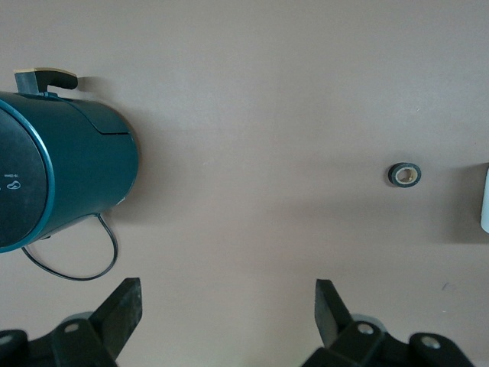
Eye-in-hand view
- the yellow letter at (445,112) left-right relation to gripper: no yellow letter in this image
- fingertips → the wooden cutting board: wooden cutting board not found
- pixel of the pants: not in the image
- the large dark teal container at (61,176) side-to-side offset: left by 23.8 centimetres
